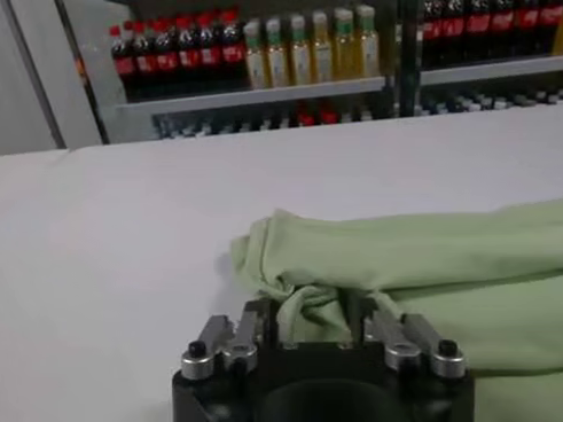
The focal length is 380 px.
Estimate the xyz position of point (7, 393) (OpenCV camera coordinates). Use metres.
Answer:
(-0.176, 0.117, 0.241)

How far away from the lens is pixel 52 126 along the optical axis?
1.925 metres

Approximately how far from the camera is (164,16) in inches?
54.87

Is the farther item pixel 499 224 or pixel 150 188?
pixel 150 188

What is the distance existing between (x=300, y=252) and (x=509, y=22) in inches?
48.12

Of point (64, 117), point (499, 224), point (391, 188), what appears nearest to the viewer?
point (499, 224)

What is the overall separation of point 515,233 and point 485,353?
0.348ft

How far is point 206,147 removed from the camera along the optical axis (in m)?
0.537

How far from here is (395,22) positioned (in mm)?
1058

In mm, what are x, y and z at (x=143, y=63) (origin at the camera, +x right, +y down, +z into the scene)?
(-443, -473, 1227)

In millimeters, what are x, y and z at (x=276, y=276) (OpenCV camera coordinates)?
(-3, 50, 284)

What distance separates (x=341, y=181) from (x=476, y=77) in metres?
1.017

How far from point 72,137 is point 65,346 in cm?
201.0

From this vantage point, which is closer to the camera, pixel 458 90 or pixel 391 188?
pixel 391 188

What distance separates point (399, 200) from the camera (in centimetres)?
36.4

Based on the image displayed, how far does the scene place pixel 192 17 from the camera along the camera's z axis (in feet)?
3.969

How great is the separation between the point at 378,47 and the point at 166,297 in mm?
1125

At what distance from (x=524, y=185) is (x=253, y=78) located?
1014 millimetres

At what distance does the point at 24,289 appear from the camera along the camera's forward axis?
328 mm

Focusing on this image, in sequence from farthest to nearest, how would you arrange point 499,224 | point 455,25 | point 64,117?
point 64,117
point 455,25
point 499,224

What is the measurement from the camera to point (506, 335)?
0.758 ft

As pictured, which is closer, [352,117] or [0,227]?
[0,227]

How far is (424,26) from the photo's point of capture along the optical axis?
113.7cm
